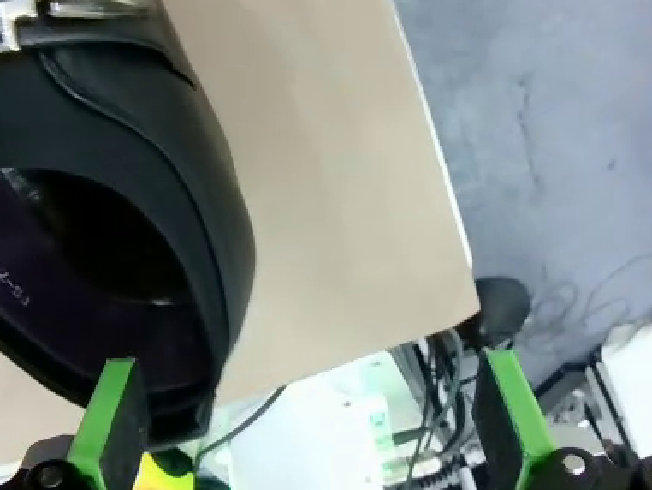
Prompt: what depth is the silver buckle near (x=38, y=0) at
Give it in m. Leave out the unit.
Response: 0.10

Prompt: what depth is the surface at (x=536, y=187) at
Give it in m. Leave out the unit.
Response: 1.54

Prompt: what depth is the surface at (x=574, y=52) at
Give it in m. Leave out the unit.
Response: 1.27

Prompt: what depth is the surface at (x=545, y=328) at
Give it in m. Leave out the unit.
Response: 2.03

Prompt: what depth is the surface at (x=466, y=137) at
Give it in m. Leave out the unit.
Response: 1.38

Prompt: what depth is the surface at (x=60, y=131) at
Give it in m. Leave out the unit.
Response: 0.11

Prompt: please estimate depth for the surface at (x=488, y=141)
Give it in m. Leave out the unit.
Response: 1.40

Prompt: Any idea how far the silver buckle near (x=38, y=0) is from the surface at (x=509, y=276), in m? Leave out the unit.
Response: 1.79

